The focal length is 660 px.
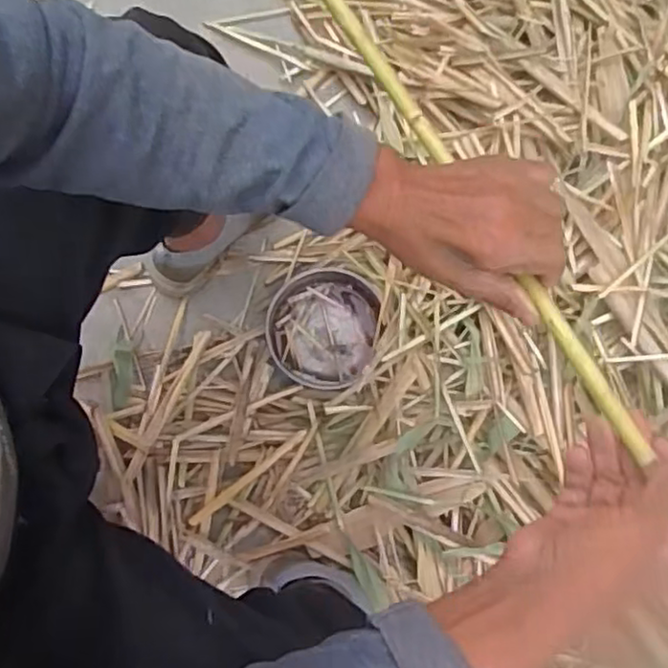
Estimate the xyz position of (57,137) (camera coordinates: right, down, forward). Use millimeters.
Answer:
(-159, -113, 379)

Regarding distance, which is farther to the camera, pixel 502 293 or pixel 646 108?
pixel 646 108

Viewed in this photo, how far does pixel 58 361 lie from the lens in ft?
1.701

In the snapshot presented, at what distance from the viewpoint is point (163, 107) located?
1.255 ft

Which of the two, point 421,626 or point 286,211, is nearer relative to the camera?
point 421,626

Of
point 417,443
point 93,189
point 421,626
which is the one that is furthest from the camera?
point 417,443

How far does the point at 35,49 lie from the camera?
346 millimetres

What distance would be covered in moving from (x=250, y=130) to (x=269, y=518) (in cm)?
59.1

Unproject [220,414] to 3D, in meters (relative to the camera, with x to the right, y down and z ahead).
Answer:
(-0.154, 0.110, 0.901)

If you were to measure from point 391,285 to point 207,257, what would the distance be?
25.7 centimetres

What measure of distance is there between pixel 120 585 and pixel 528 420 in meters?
0.539

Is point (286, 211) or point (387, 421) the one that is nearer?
point (286, 211)

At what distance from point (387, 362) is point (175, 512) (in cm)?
34.3

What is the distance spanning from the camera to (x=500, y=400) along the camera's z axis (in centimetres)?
83.8

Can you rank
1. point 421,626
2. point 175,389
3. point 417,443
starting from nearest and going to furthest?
point 421,626 < point 417,443 < point 175,389

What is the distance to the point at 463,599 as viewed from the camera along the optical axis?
1.278ft

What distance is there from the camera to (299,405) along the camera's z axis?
899 mm

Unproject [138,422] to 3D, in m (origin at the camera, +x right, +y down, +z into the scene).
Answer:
(-0.266, 0.120, 0.901)

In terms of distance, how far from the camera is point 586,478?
17.04 inches

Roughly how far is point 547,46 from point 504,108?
5.33 inches

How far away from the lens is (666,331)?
0.865 m

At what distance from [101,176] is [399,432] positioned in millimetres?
540

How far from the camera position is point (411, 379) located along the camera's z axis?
83.7 cm
